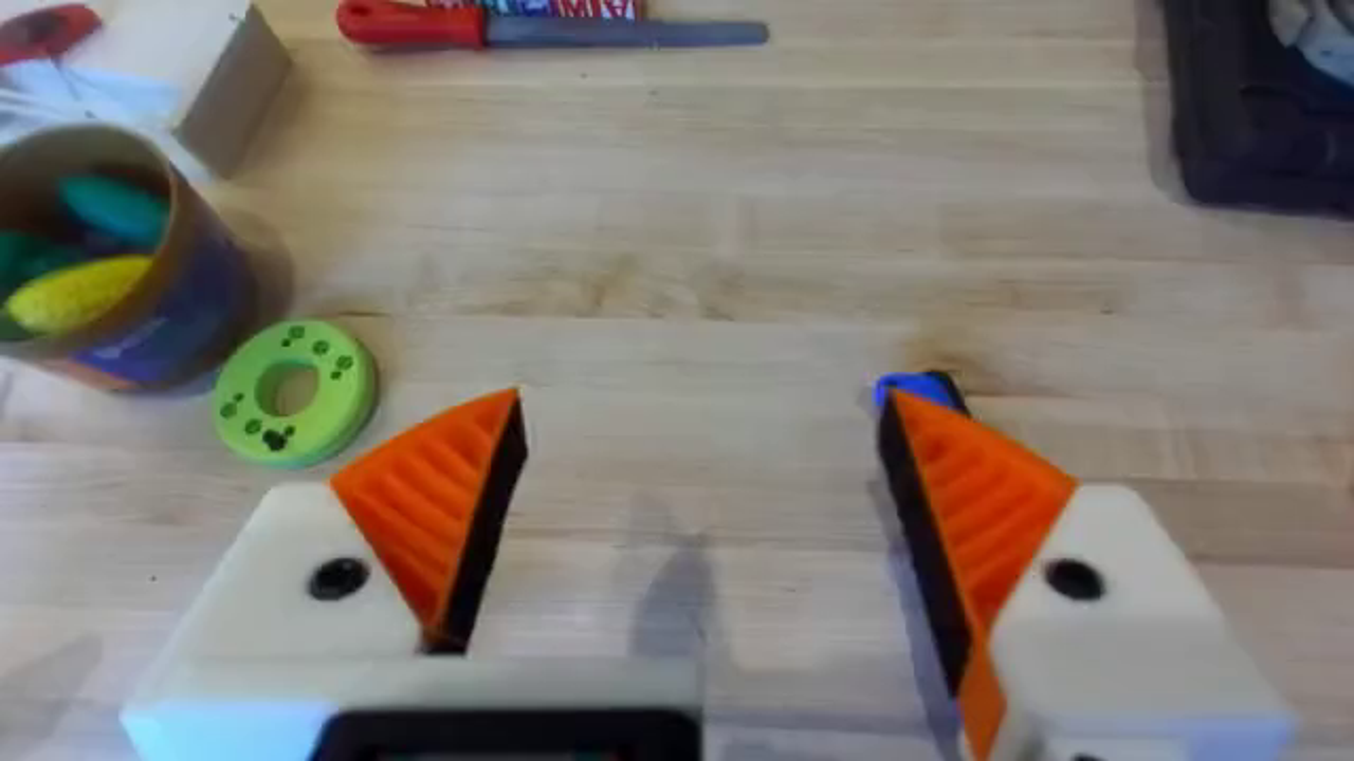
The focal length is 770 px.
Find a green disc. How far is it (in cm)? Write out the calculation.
Pixel: (293, 440)
Endpoints: (214, 395), (375, 395)
Size in the image = 375 − 214 = 161 px
Actual size ≈ 9.3 cm
Distance = focal length × actual size / size in the image = 770 × 9.3 / 161 = 44.5 cm
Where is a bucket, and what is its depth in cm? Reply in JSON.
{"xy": [161, 337], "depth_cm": 42.0}
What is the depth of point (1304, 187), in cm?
46.0
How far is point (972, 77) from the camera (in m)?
0.54
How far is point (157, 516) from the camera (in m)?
0.44
